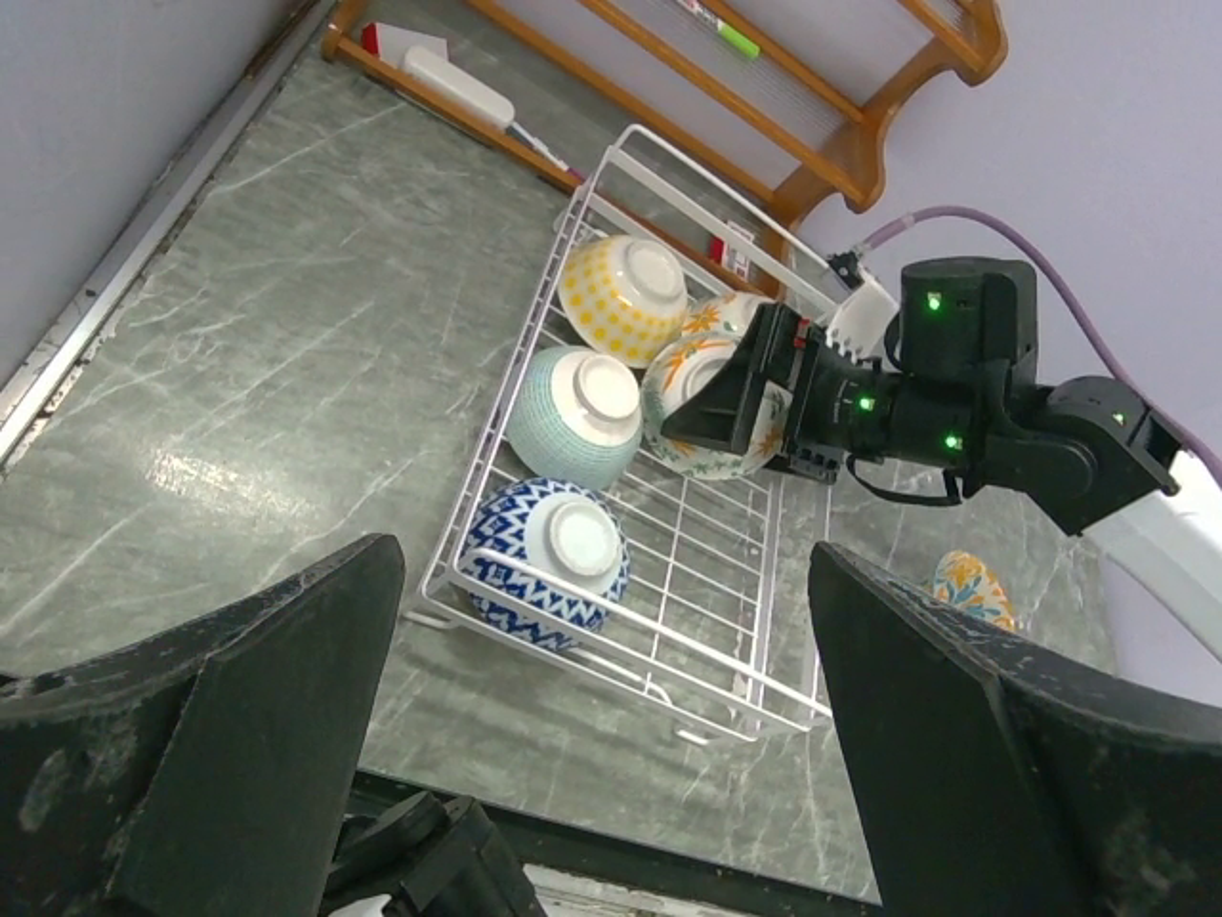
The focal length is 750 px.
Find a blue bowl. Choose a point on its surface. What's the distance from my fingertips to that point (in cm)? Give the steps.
Where the fingertips would meet: at (615, 557), depth ~ 14.9 cm
Blue bowl: at (575, 421), depth ~ 51.2 cm
Ahead = object depth - fingertip depth = 51.2 - 14.9 = 36.3 cm
Right of the fingertips ~ -2.4 cm
Down from the fingertips ~ -4.8 cm
Distance = sqrt(ahead**2 + right**2 + down**2) = sqrt(36.3**2 + (-2.4)**2 + (-4.8)**2) = 36.7 cm
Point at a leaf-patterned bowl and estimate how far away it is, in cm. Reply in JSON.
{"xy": [684, 367], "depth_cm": 57.9}
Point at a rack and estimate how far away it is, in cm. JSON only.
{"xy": [690, 644], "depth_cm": 53.2}
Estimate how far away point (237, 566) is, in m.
0.445
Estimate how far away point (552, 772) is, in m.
0.497
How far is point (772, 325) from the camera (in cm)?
49.0
